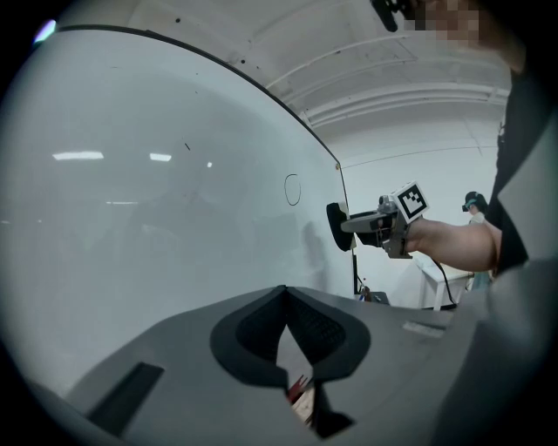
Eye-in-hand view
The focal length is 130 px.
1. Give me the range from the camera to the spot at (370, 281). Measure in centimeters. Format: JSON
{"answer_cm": 144.9}
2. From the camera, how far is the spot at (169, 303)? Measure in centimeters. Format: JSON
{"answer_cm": 10.2}
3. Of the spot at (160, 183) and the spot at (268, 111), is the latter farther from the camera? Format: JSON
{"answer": true}
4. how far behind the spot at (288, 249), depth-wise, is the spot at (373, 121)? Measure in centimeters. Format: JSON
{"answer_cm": 120.3}
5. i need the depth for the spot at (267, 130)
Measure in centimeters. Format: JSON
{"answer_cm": 26.2}
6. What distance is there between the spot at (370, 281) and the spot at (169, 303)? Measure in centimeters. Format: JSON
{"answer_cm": 201.0}
